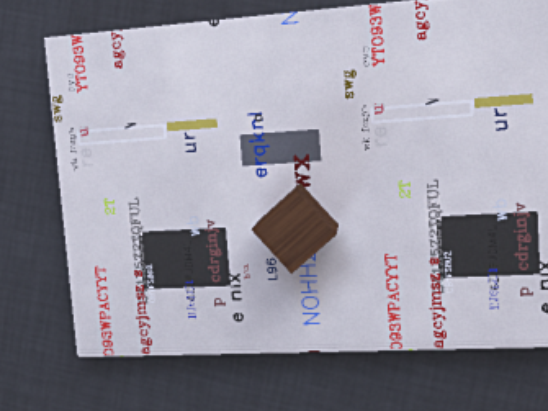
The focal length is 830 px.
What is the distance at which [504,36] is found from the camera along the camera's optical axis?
0.319 meters

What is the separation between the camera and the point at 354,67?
328 millimetres

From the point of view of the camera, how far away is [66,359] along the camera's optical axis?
0.372 metres

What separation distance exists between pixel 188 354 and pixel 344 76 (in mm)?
133

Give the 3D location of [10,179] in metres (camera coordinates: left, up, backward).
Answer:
(0.117, 0.012, -0.363)

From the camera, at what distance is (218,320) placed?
0.349m

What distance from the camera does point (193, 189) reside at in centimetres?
34.2

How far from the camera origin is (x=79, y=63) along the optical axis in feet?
1.116

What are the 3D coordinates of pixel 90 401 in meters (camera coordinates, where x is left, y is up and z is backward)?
(0.083, -0.089, -0.374)

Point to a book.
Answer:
(344, 123)

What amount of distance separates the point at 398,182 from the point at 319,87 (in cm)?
4.9

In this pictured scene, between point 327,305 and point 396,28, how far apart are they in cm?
11.3

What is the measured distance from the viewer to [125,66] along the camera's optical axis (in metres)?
0.338

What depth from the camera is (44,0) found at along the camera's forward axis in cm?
34.9

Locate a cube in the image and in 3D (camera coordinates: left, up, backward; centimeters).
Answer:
(296, 228), at (-0.9, -0.9, -31.6)
